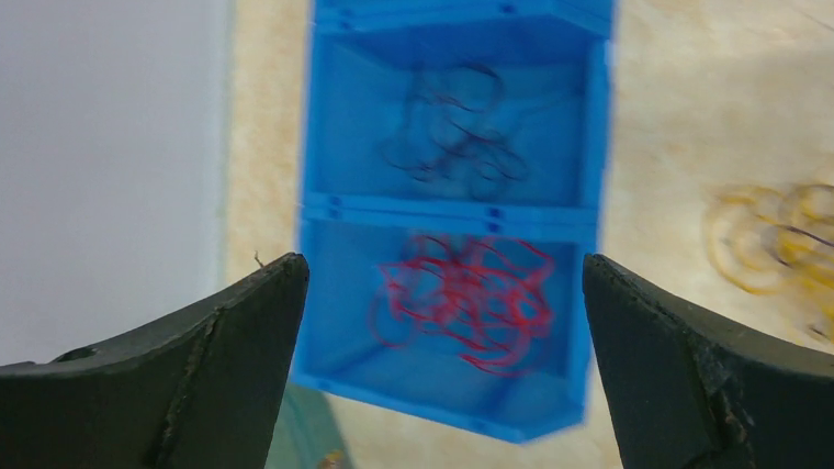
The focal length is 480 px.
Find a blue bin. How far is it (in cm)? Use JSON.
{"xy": [540, 46], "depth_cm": 38.2}
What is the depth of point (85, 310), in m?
0.472
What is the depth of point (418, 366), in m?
0.428
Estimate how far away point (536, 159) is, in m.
0.428
